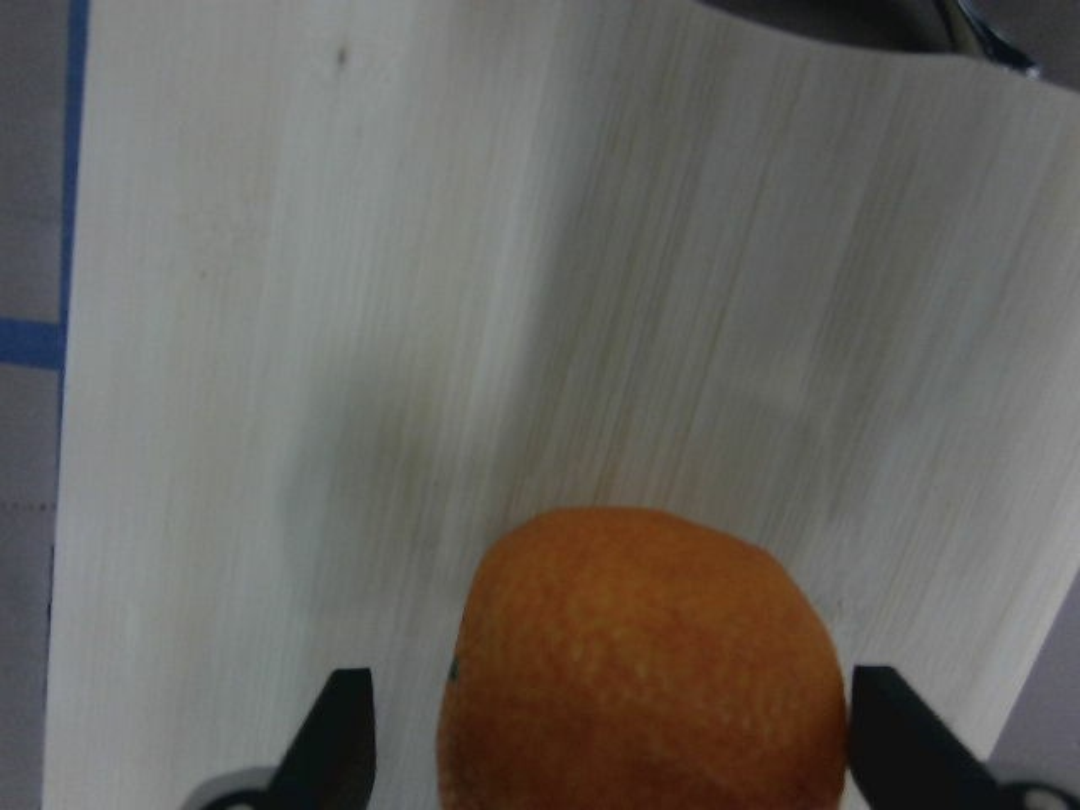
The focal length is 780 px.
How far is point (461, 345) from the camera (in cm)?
15.2
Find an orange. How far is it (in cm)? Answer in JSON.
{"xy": [647, 665], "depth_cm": 12.2}
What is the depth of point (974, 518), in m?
0.18
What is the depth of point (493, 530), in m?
0.17
